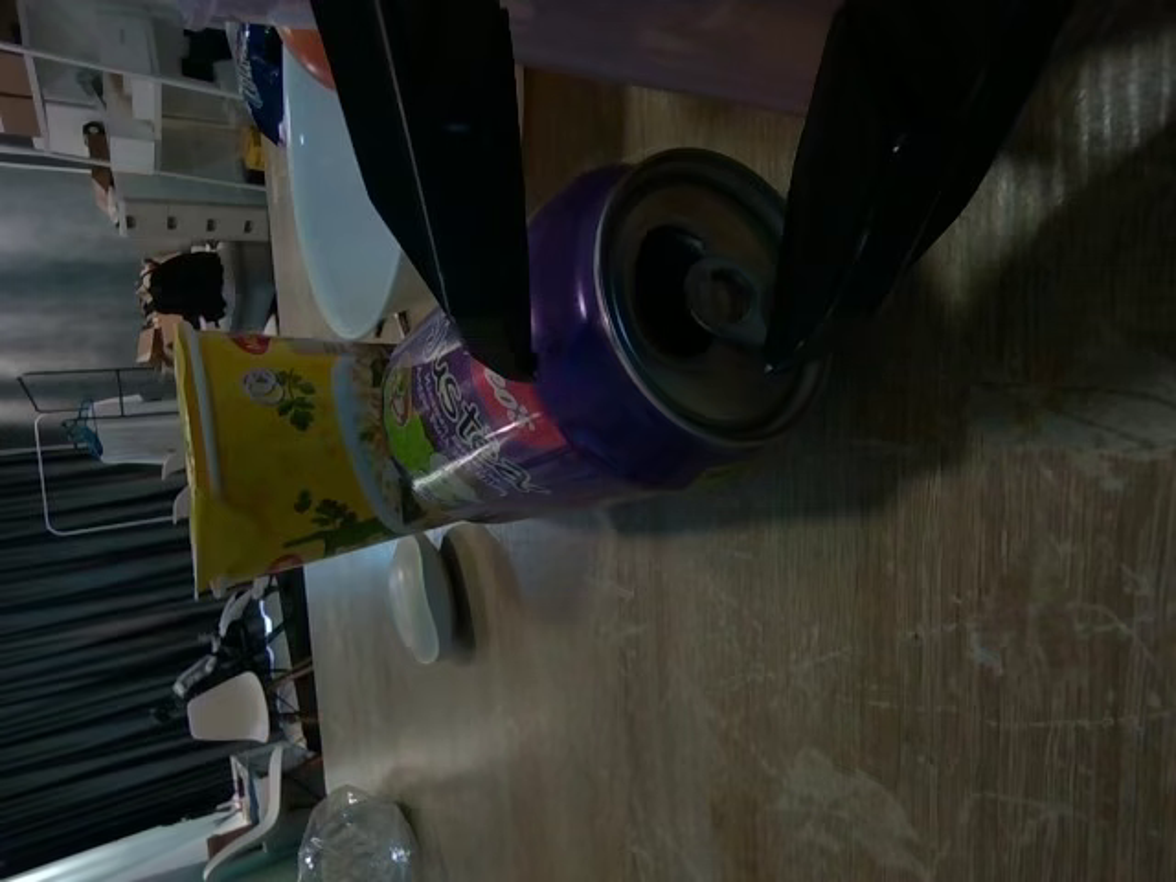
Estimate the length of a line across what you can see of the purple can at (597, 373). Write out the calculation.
Real size: about 5.6 cm
Edge pixels: (555, 200), (627, 496)
Size in pixels = sqrt((627 - 555)^2 + (496 - 200)^2) = 305 px
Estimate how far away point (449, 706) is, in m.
0.396
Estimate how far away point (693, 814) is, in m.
0.214
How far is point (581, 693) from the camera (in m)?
0.262
